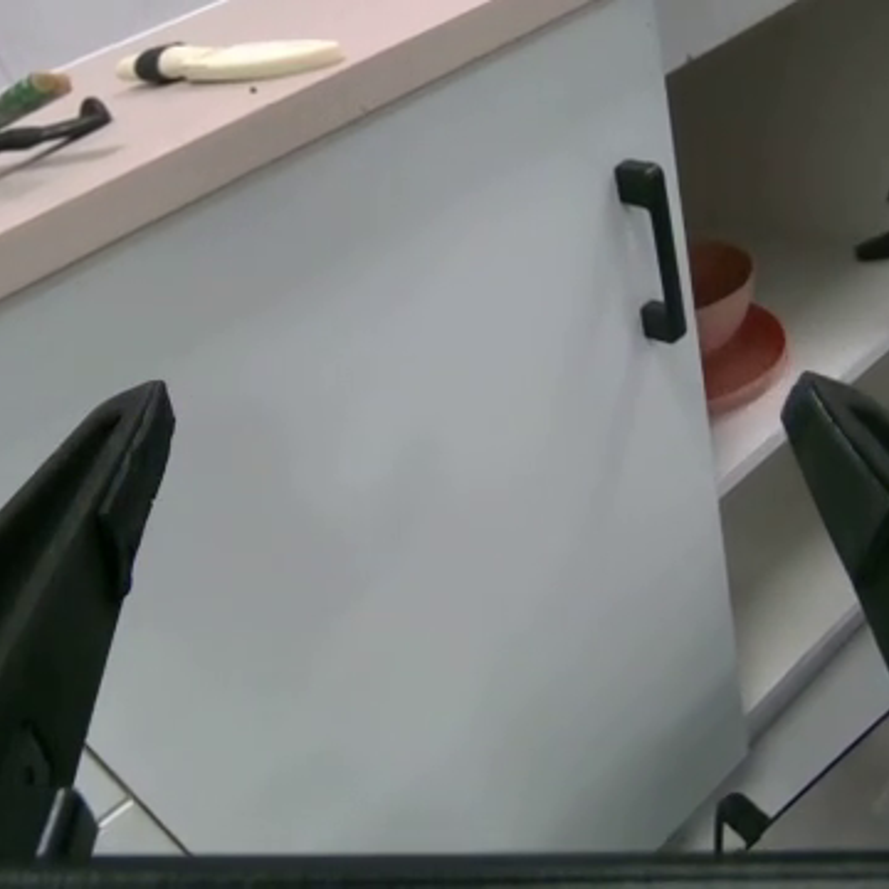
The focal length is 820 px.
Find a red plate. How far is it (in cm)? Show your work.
Pixel: (744, 366)
Opposite edges: (724, 347), (767, 388)
Size in pixels = √((767 − 724)² + (388 − 347)²) = 59 px
Physical size ≈ 5.1 cm
Depth = focal length × physical size ÷ size in pixels = 820 × 5.1 ÷ 59 = 70.9 cm
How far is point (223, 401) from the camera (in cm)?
32.4
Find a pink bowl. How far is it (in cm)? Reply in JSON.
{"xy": [722, 262], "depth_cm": 70.9}
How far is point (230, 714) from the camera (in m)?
0.38
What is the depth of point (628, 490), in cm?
49.6
